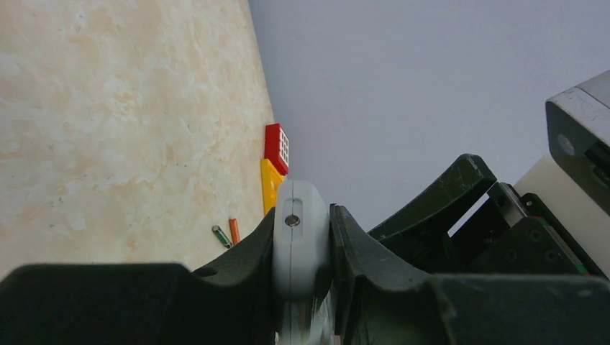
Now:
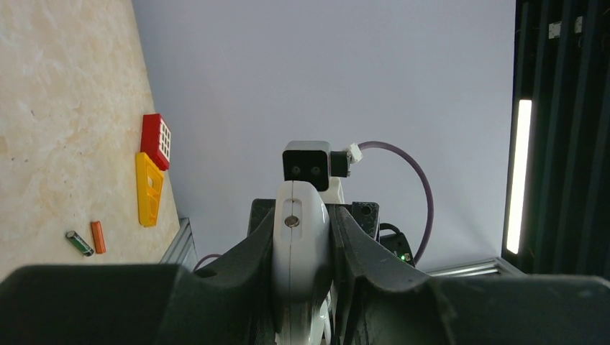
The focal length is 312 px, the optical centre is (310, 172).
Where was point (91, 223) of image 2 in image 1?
[230, 220]
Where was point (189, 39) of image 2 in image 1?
[302, 52]
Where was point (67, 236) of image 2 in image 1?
[213, 230]
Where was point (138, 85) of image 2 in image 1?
[261, 99]
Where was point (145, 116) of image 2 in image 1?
[267, 126]
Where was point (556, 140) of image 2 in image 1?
out of view
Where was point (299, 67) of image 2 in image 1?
[410, 64]
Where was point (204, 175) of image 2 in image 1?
[318, 179]
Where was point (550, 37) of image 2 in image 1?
out of view
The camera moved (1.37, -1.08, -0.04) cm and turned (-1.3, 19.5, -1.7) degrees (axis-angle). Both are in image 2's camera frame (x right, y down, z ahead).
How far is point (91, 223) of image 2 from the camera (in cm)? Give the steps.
Same point in image 1: (230, 220)
Lens distortion: small
With the camera's turn undone = (230, 220) rotated by (1.3, -19.5, 1.7) degrees = (99, 216)
Disparity in x = 99 − 91 = 8 px, too small to triangulate
Depth by eye ≈ 40.1 cm
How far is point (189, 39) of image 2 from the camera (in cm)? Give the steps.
Same point in image 1: (302, 52)
Lens distortion: small
With the camera's turn undone = (302, 52) rotated by (1.3, -19.5, 1.7) degrees = (194, 33)
Disparity in y = 33 − 39 = -6 px, too small to triangulate
Depth by eye ≈ 71.3 cm
